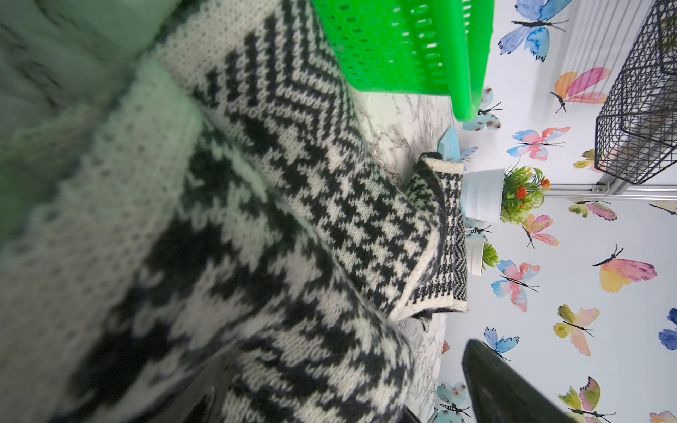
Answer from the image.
distance camera point (460, 300)
I need it in cm. No need to be exact.

40 cm

For this image, determine the depth of point (575, 292). I need it in cm. No need to be exact.

69 cm

Answer this for the image: point (345, 60) closer to the camera than point (532, 374)?

yes

